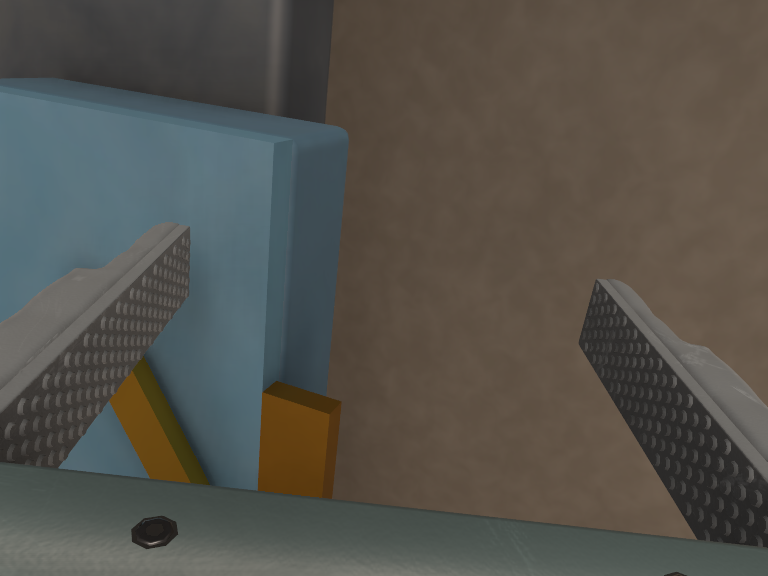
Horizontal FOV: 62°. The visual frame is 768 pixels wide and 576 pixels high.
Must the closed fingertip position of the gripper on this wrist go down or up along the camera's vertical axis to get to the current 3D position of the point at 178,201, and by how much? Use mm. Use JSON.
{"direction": "up", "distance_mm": 30}

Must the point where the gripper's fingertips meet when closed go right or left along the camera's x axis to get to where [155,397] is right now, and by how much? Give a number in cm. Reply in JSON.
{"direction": "left", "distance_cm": 9.2}

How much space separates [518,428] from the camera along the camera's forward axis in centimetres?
122.9

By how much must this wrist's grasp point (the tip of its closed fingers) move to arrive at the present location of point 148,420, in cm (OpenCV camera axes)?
(-9.5, 5.2, 4.4)

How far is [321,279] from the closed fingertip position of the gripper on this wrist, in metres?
0.064

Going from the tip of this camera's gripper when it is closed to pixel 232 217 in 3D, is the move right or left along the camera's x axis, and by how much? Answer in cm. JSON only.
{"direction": "left", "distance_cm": 5.4}

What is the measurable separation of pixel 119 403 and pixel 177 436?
27mm

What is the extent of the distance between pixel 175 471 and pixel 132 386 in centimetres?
3.8

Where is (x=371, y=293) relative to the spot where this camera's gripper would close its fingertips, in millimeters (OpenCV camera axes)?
(-27, 11, 1053)

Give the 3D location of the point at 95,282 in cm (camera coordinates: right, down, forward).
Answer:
(-6.7, -0.1, 15.0)

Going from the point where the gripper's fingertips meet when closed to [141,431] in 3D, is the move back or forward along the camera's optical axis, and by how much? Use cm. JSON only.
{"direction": "forward", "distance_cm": 4.8}

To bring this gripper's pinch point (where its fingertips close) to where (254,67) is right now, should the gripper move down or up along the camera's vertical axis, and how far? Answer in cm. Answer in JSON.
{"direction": "up", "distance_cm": 9.2}

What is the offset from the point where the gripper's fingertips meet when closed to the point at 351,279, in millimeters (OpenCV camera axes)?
(-66, -16, 1060)

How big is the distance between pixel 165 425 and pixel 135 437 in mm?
16

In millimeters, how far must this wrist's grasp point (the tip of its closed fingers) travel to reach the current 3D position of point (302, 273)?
52

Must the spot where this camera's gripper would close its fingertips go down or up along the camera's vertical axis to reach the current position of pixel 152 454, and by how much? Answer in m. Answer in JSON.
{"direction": "down", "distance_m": 0.067}

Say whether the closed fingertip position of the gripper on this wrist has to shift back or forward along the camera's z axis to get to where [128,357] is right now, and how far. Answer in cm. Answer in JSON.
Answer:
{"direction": "back", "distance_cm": 5.1}

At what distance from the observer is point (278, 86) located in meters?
0.270

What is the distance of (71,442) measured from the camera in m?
0.131

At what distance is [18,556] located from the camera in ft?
0.209
